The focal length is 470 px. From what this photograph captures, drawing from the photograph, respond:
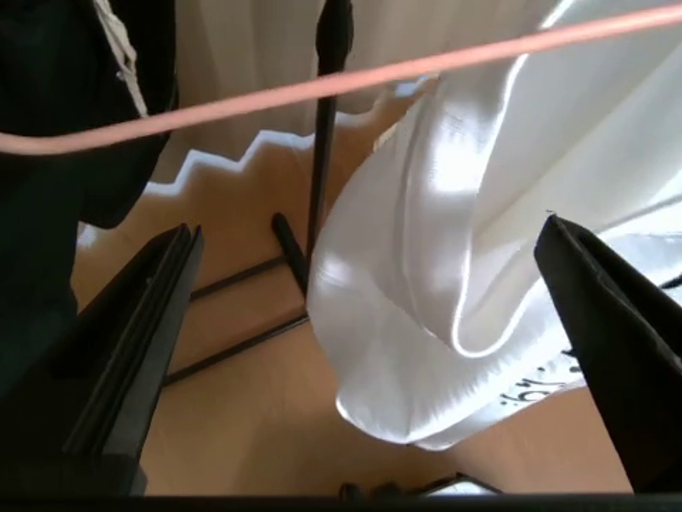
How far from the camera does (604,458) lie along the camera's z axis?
3.439 ft

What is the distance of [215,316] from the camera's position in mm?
1106

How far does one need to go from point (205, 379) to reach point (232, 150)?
23.22 inches

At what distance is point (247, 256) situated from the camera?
1165 mm

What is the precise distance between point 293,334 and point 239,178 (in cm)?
45.3

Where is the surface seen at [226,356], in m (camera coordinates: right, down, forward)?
(-0.267, 0.233, 1.071)

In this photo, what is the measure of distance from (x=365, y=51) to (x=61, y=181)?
37.42 inches

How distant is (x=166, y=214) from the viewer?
119.1 cm

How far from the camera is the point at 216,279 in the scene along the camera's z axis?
1.134 m

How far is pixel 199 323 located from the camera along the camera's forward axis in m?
1.095

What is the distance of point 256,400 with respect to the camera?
105.0cm

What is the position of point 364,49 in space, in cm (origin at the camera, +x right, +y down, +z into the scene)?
(5.7, -50.9, 113.3)

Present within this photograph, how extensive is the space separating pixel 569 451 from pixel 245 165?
1.069m

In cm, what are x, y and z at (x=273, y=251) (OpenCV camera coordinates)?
(-17.3, -1.3, 117.8)

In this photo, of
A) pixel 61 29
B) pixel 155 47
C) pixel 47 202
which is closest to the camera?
pixel 61 29

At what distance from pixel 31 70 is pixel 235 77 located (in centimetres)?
81.0

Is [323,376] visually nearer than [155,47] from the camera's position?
No

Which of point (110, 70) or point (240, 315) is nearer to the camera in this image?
point (110, 70)

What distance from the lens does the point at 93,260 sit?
113.0cm

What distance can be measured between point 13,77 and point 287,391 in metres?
0.919

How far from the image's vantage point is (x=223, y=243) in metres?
1.172

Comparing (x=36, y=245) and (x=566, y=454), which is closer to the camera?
(x=36, y=245)

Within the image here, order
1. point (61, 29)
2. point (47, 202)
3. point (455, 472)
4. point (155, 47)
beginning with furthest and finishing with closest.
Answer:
1. point (455, 472)
2. point (155, 47)
3. point (47, 202)
4. point (61, 29)
